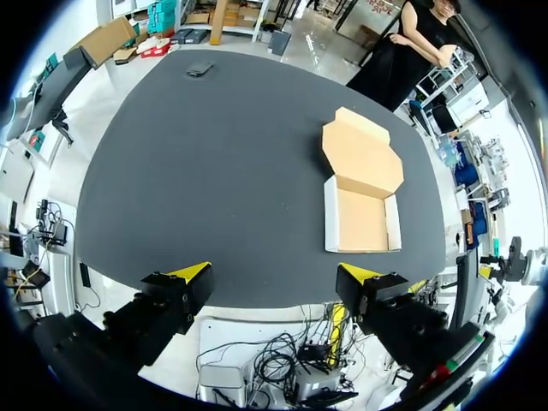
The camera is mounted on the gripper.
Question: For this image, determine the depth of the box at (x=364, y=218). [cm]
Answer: 38 cm

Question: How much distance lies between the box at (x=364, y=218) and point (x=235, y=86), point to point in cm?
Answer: 46 cm

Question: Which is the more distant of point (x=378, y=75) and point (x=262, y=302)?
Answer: point (x=378, y=75)

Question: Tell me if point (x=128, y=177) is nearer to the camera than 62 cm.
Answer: yep

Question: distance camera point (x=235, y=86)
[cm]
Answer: 40 cm

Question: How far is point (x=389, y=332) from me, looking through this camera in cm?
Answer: 4 cm

